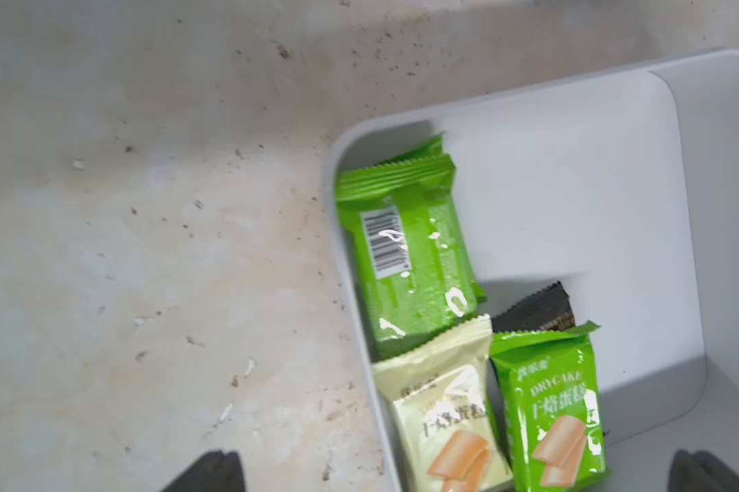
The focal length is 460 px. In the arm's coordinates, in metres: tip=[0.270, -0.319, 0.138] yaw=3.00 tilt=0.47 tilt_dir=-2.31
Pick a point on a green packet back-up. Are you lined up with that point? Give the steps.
Green packet back-up: pixel (410, 263)
Going straight down, the gripper lands at: (372, 309)
Offset right in the picture ≈ 0.015 m
Offset up in the picture ≈ 0.016 m
Picture right, in the arm's axes = (cos(yaw), sin(yaw)) = (cos(3.00), sin(3.00)) = (-0.990, 0.141)
Picture up, in the arm's axes = (-sin(yaw), cos(yaw)) = (-0.141, -0.990)
Move = offset right × picture right + offset up × picture up = 0.015 × (-0.990, 0.141) + 0.016 × (-0.141, -0.990) = (-0.017, -0.014) m
Target = tip + move = (0.270, -0.319) + (-0.017, -0.014) = (0.253, -0.333) m
Distance to move = √((-0.017)² + (-0.014)²) = 0.022 m
Lined up (within 0.02 m)? 0.022 ≥ 0.02, so no
